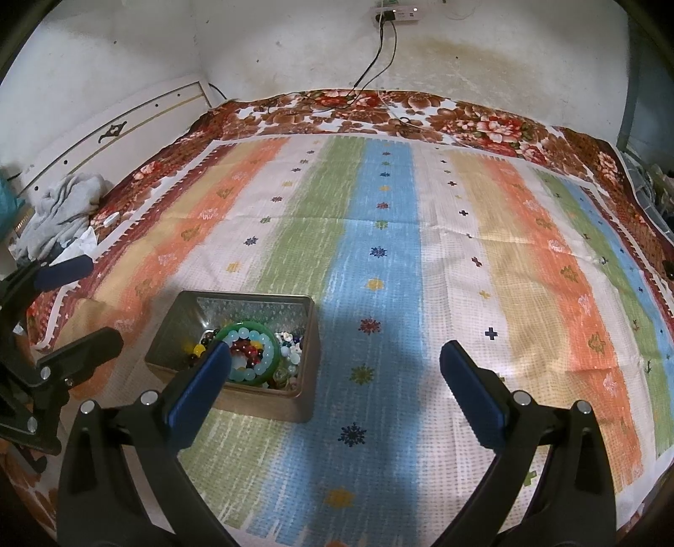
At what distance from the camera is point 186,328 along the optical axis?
234 millimetres

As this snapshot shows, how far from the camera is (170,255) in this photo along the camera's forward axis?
36.2cm

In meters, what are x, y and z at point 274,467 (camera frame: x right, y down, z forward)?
(-0.052, 0.162, 0.164)

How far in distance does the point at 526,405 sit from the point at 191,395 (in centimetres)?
11.0

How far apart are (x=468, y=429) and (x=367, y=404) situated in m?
0.097

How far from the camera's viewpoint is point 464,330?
0.835ft

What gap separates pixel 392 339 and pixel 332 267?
12.6 centimetres

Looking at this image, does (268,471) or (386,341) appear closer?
(268,471)

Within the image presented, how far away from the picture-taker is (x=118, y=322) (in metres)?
0.266

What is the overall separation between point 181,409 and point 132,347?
0.914 ft

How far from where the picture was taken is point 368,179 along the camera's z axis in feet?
1.614

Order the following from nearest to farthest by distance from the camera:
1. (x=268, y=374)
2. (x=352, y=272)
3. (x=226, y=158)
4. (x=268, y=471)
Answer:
(x=268, y=471) → (x=268, y=374) → (x=352, y=272) → (x=226, y=158)

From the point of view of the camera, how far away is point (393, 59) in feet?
2.527

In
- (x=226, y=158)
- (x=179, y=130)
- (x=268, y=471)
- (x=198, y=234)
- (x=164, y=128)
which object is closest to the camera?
(x=268, y=471)

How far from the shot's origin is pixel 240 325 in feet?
0.829

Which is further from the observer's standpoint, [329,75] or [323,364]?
[329,75]

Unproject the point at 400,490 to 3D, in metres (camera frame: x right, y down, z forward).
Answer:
(0.050, 0.173, 0.145)

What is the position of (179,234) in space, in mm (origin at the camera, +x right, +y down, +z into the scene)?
(-285, -68, 403)

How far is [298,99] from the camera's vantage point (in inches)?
36.75

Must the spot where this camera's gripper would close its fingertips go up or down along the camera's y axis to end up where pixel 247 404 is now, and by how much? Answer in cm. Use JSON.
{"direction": "down", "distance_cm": 6.9}

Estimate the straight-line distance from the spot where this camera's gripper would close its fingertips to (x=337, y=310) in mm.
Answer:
159

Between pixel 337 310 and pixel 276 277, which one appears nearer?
pixel 337 310

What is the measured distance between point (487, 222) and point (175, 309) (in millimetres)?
467

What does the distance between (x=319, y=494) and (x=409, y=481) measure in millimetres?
72

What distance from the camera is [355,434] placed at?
18.7 cm

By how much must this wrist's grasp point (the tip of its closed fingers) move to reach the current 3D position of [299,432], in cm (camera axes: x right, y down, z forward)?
(-3.3, 10.2, 6.1)

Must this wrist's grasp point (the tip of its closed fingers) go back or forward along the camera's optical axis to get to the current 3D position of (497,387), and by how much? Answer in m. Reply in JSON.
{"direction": "back", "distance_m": 0.059}
